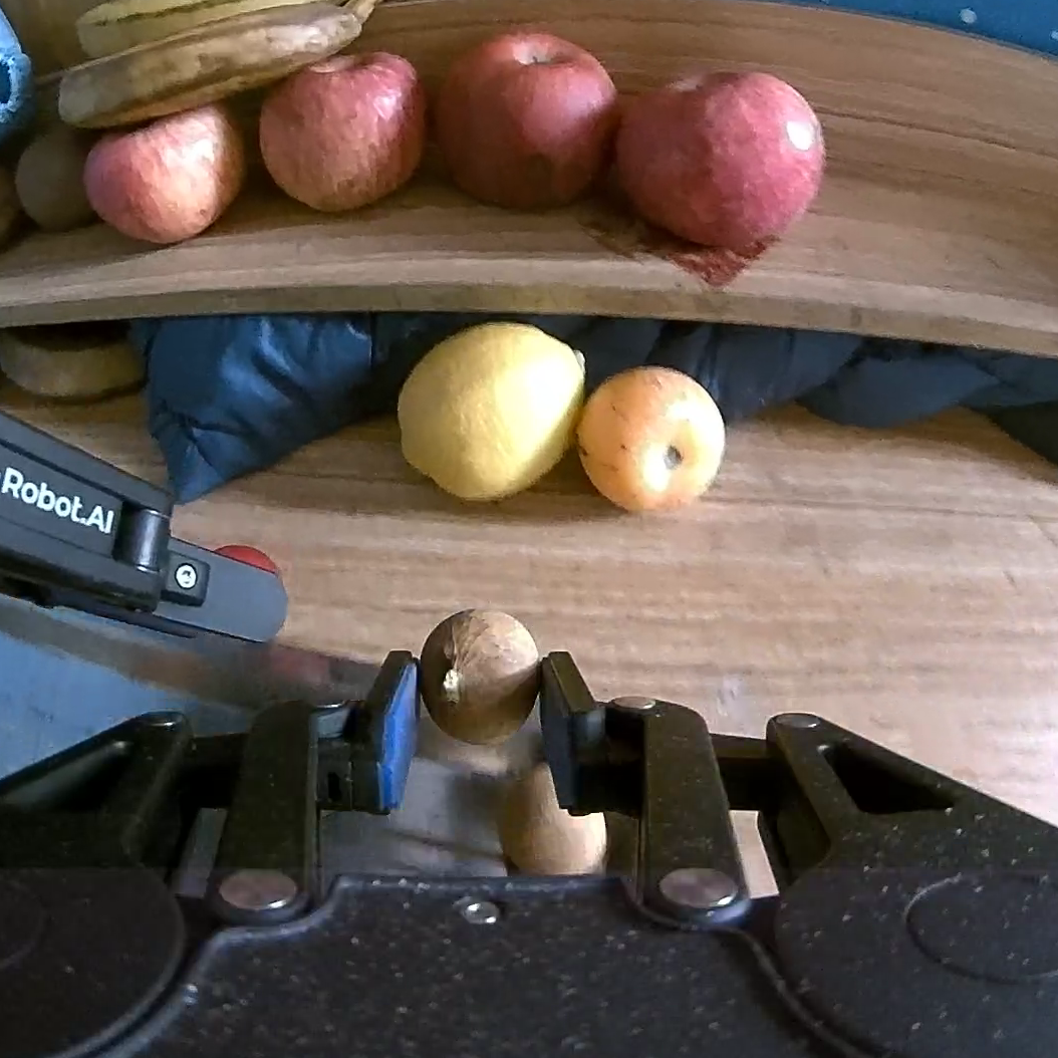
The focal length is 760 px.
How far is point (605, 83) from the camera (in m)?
0.228
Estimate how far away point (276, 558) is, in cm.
25.2
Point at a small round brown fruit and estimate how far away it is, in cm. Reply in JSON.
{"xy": [479, 677], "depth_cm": 13.4}
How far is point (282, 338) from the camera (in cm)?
26.2
